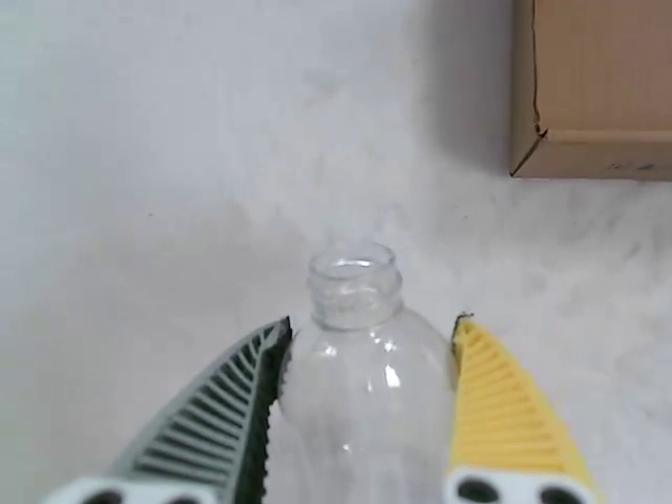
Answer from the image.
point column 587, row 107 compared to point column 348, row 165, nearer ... Point column 587, row 107.
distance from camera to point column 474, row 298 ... 20 cm.
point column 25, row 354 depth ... 23 cm.
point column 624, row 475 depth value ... 19 cm.
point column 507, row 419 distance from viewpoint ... 9 cm.
